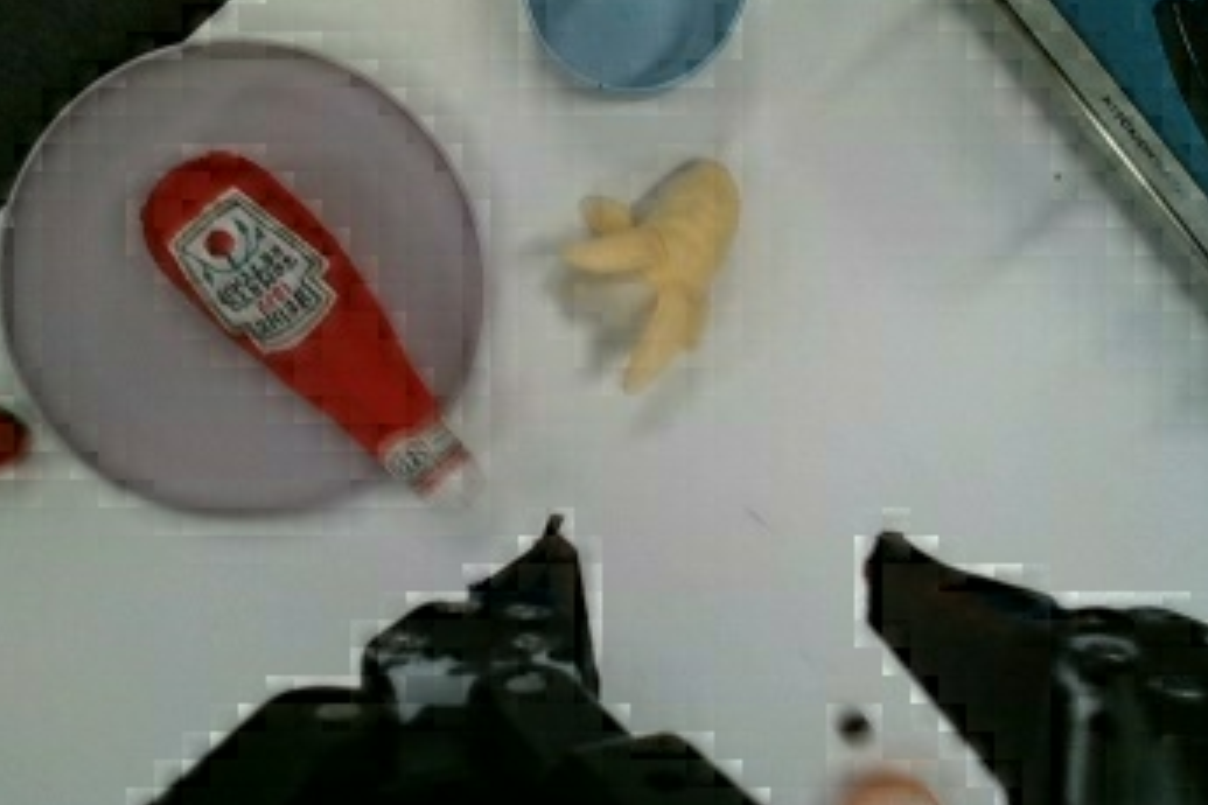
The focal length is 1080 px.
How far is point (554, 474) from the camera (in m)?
0.56
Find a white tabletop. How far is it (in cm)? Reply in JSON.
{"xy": [814, 414], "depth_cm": 55.8}
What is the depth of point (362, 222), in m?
0.55
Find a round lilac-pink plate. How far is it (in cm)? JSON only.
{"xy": [92, 397], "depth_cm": 54.8}
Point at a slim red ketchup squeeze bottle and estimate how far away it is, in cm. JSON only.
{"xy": [295, 316], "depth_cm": 51.4}
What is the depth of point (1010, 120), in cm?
55.9
